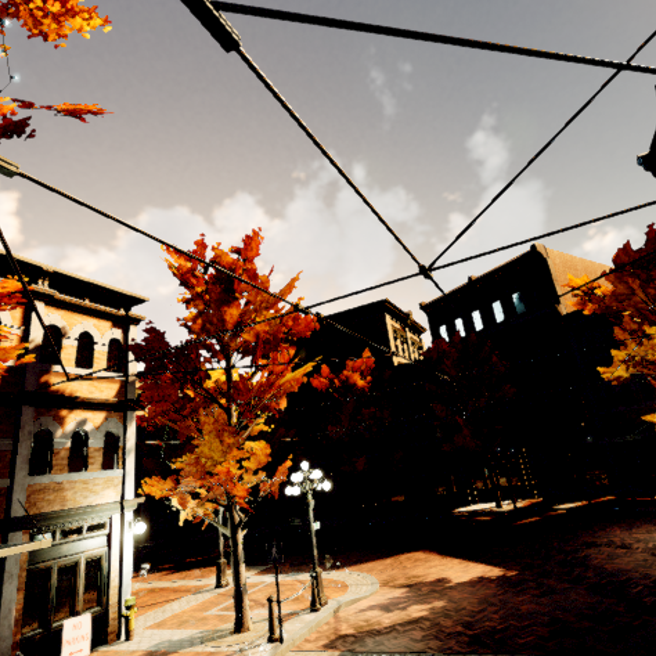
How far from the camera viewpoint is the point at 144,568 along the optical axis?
24909mm

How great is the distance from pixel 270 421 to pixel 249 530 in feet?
27.9

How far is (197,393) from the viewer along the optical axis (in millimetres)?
13127

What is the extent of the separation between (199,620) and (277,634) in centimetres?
377

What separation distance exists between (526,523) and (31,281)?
840 inches

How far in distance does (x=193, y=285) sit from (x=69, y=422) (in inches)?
192

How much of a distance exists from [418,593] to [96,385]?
430 inches

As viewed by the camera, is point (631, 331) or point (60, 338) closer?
point (60, 338)

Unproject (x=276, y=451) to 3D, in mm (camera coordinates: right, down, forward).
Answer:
(-3610, 8732, 32246)

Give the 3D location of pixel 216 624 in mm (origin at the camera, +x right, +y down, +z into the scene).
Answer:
(-2914, 7830, 12324)

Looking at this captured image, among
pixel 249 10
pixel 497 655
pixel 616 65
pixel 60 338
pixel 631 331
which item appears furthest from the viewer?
pixel 631 331

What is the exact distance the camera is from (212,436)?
1152 centimetres

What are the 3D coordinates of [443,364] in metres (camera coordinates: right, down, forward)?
(6.98, 2.14, 26.37)

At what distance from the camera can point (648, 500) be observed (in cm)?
2027

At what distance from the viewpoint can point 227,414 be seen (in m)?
12.8

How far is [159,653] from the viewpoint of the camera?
35.6 feet

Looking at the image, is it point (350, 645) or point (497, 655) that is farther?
point (350, 645)

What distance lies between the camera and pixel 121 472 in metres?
13.4

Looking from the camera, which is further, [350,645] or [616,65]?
[350,645]

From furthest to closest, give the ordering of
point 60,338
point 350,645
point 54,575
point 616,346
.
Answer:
point 616,346
point 60,338
point 54,575
point 350,645

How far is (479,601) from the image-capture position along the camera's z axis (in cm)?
1104

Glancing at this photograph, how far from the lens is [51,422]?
12.0 metres

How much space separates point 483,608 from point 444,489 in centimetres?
2080
